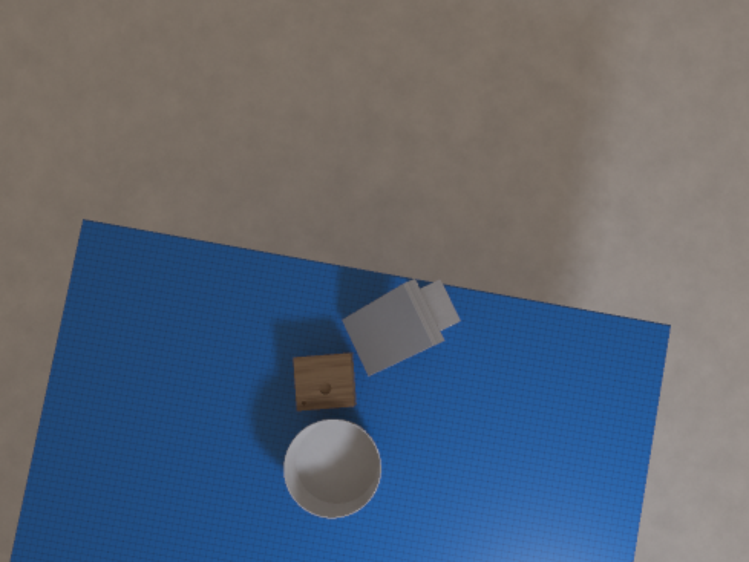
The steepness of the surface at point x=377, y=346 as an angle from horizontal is 49°.
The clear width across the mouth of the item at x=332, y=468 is 12.5 centimeters.
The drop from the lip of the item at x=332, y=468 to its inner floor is 6.1 centimeters.
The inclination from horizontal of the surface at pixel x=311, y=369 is 0°.
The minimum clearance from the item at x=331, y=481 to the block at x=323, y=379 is 1.5 centimeters.
